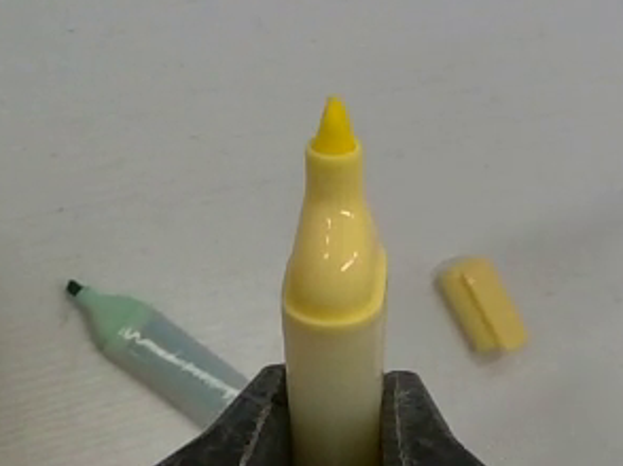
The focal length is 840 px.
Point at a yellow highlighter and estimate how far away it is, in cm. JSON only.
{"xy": [337, 265], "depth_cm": 10.6}
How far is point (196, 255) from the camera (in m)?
0.335
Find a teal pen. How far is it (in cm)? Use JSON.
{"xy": [130, 331], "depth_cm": 30.7}
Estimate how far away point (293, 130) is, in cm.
36.7
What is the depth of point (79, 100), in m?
0.333
